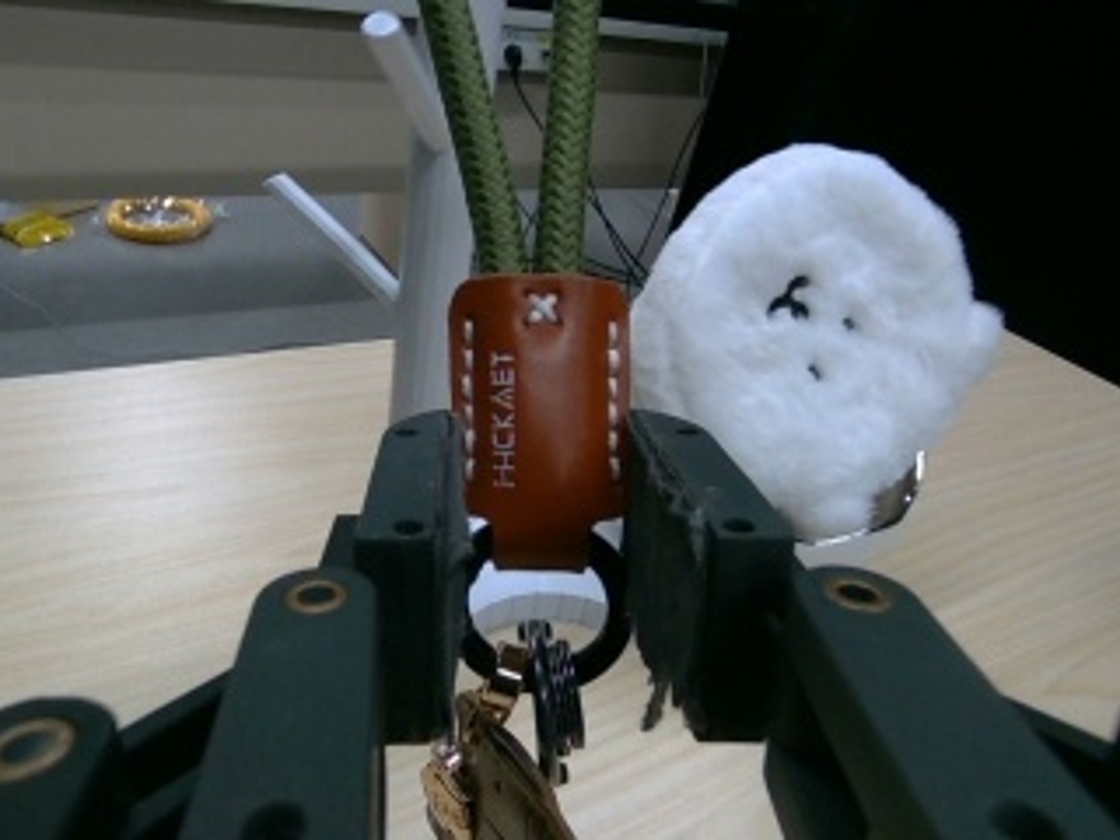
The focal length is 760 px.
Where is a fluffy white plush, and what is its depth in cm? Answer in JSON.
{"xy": [803, 334], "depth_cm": 28.7}
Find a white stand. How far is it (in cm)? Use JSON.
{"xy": [428, 264], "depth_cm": 21.0}
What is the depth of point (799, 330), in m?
0.286
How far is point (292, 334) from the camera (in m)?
1.792
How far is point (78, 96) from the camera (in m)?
1.351
